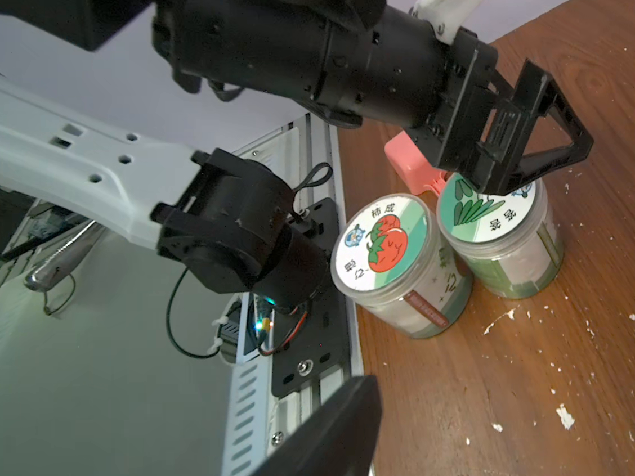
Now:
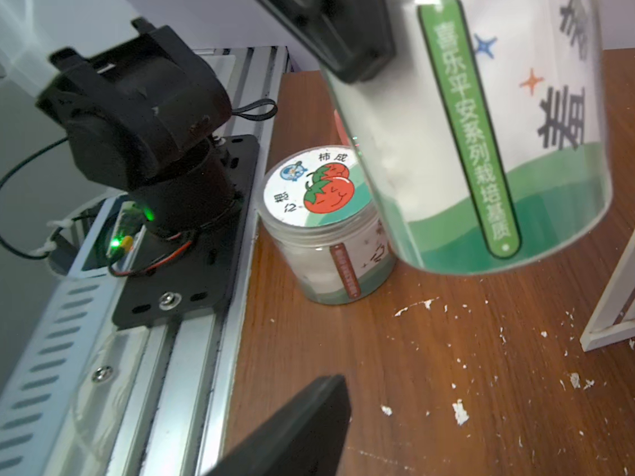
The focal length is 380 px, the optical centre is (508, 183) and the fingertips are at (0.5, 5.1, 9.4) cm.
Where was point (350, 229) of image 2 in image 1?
[415, 276]
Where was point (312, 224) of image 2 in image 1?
[381, 284]
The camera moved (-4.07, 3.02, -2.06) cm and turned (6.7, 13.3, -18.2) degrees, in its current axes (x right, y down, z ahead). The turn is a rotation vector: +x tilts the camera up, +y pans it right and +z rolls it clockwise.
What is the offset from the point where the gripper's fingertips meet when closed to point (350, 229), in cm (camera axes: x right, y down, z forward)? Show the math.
In image 1: (415, 276)
Lens distortion: small
Without the rotation = (415, 276) rotated by (-6.7, -13.3, 18.2) degrees = (274, 282)
Disparity in x = 274 − 350 = -76 px
Pixels from centre = 274 − 508 = -234 px
Depth = (focal length × move right − pixels from centre × move ahead) / disparity = (380 × (-4.07) − (-234) × (-2.06)) / (-76) = (-1546.6 − 482.04) / (-76) = -2028.64 / (-76) = 26.7 cm
Right of the camera ≈ -11.2 cm
Down from the camera ≈ 3.0 cm
From the fingertips = (right, down, depth) − fingertips = (-11.2, 3.0, 26.7) − (0.5, 5.1, 9.4) = (-11.7, -2.1, 17.3) cm
Between the fingers? no
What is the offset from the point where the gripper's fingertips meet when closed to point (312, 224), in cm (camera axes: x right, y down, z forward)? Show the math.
In image 1: (381, 284)
Lens distortion: small
Without the rotation = (381, 284) rotated by (-6.7, -13.3, 18.2) degrees = (228, 281)
Disparity in x = 228 − 312 = -84 px
Pixels from centre = 228 − 508 = -280 px
Depth = (focal length × move right − pixels from centre × move ahead) / disparity = (380 × (-4.07) − (-280) × (-2.06)) / (-84) = (-1546.6 − 576.8) / (-84) = -2123.4 / (-84) = 25.3 cm
Right of the camera ≈ -13.1 cm
Down from the camera ≈ 2.6 cm
From the fingertips = (right, down, depth) − fingertips = (-13.1, 2.6, 25.3) − (0.5, 5.1, 9.4) = (-13.6, -2.5, 15.9) cm
Between the fingers? no
